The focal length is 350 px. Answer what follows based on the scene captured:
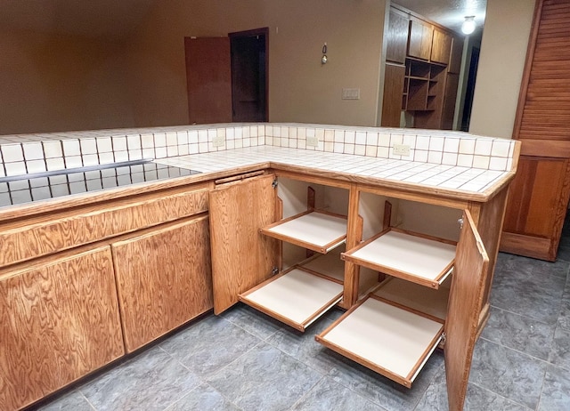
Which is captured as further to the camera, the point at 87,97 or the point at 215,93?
the point at 87,97

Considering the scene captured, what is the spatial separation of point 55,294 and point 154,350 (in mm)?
571

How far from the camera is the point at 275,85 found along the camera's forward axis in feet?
13.1

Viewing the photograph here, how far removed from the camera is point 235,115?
14.9 feet

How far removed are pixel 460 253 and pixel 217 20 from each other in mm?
4086

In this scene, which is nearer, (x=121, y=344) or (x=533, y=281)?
(x=121, y=344)

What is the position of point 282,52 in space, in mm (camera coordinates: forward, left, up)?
(3848, 24, 1669)

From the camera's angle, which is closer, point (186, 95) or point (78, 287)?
point (78, 287)

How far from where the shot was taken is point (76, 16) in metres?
4.43

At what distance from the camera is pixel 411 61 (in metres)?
4.37

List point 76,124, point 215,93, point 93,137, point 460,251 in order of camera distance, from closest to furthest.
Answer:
1. point 460,251
2. point 93,137
3. point 215,93
4. point 76,124

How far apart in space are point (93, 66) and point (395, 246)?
5.29 m

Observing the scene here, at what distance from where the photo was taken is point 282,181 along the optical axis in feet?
6.54

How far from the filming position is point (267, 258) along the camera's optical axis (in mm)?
2020

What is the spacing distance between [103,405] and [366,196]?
139 cm

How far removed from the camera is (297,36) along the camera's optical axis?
3.69 m

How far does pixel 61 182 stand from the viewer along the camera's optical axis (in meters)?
1.45

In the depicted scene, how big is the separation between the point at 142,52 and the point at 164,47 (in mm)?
516

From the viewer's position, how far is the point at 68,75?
4898 millimetres

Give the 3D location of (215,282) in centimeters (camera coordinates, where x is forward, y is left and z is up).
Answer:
(172, 34, -37)

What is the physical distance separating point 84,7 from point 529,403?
5.52 metres

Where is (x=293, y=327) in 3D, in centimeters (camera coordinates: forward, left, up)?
(178, -4, -61)

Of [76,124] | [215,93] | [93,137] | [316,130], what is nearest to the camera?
[93,137]
